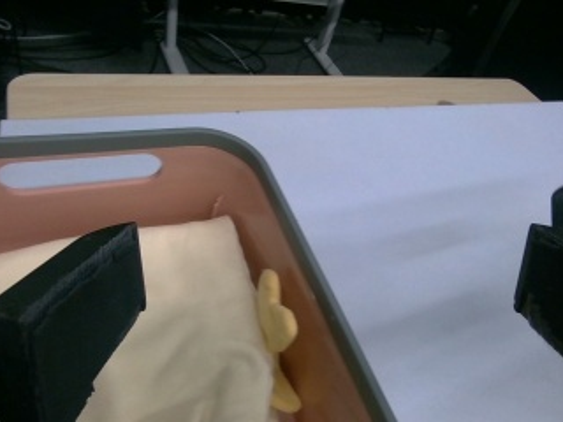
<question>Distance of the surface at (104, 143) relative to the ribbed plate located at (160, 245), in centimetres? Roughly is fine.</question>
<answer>No ribbed plate in view.</answer>
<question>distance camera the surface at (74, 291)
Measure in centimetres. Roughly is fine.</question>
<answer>Approximately 6 centimeters.</answer>
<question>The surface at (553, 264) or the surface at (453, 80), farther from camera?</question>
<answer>The surface at (453, 80).</answer>
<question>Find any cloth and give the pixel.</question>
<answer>(187, 298)</answer>
